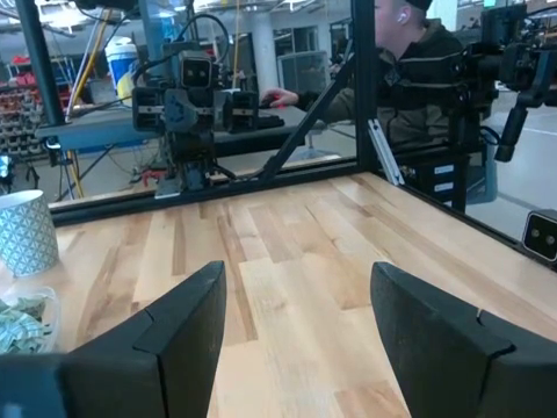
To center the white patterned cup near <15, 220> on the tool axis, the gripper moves 0.300 meters left and 0.099 meters down.
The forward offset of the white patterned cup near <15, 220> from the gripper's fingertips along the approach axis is 0.304 meters.
